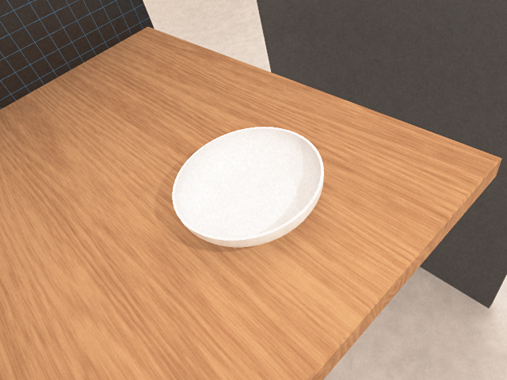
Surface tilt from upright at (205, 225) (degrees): 56
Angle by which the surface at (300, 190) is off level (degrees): 27
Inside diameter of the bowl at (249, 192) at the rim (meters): 0.15
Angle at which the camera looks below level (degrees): 46
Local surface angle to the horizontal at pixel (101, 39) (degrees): 90
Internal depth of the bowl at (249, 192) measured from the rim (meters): 0.04
